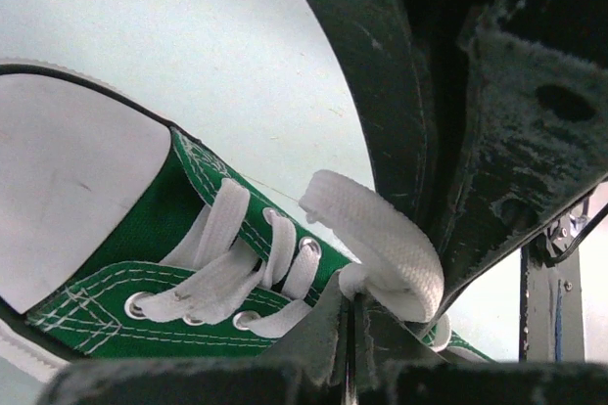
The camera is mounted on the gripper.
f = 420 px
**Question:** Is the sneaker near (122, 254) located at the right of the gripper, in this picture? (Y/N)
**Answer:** N.

